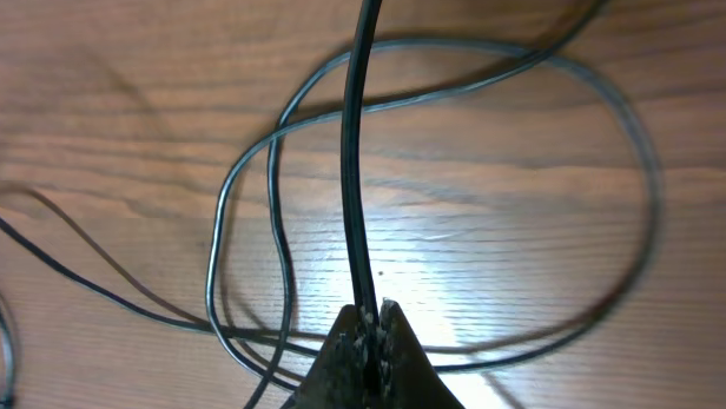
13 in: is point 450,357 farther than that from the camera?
no

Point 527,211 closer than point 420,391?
no

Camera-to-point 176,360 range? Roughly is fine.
about 10 in

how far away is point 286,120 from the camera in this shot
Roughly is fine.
about 8 in

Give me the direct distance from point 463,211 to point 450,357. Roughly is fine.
about 3 in

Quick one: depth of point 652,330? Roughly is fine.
about 7 in

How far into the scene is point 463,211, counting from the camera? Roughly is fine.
about 7 in

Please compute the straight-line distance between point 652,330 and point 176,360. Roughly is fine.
about 11 in

